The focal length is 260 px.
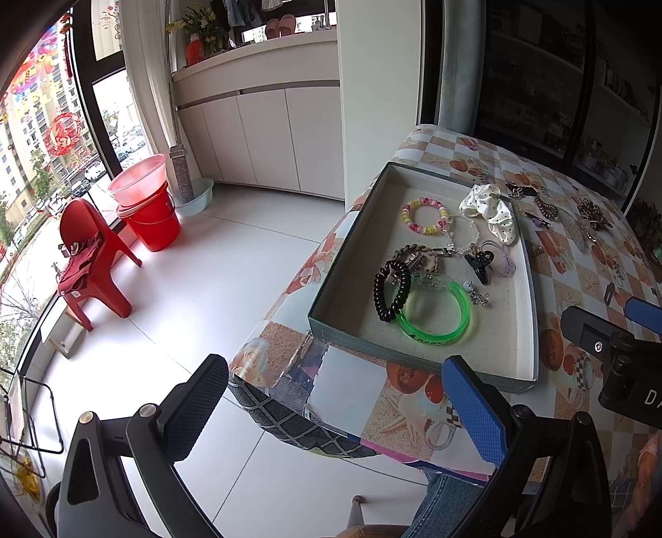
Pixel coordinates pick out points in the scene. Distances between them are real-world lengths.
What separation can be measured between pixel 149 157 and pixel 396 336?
1590mm

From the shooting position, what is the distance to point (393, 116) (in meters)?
0.672

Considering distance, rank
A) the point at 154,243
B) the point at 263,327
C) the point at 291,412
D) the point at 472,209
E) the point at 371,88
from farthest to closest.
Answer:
the point at 154,243, the point at 371,88, the point at 472,209, the point at 291,412, the point at 263,327

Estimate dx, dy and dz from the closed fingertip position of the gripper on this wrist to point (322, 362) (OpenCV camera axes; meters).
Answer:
(-0.009, 0.035, 0.086)

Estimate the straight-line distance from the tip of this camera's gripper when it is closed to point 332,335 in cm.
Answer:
7.5

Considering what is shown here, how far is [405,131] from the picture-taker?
69.5cm

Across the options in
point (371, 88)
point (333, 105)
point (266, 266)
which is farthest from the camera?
point (266, 266)

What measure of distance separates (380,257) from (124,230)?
1645mm

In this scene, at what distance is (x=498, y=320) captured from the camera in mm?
226

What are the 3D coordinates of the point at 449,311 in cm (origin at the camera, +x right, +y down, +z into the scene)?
(11.5, 2.8, 23.6)

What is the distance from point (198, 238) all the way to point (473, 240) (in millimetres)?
1308

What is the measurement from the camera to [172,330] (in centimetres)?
88.3

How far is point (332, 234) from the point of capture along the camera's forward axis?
316 millimetres

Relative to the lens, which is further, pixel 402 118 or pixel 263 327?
pixel 402 118

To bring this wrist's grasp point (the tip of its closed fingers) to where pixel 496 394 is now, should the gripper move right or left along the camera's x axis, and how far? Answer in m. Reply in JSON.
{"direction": "right", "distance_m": 0.056}

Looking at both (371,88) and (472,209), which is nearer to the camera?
(472,209)

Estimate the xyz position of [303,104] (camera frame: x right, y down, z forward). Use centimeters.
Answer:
(-12.3, -73.1, 85.6)

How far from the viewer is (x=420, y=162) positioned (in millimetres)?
434

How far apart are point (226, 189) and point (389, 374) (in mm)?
1634

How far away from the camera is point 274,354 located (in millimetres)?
225

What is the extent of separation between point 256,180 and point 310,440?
1.365m

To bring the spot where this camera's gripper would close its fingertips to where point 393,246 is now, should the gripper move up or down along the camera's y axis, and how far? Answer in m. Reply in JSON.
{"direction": "up", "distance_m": 0.077}

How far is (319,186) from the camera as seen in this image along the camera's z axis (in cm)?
118.8

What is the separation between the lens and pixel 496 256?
278mm

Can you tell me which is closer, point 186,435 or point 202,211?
point 186,435

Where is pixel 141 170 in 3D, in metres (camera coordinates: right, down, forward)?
(-1.105, -0.643, 1.048)

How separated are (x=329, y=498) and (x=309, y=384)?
1.989ft
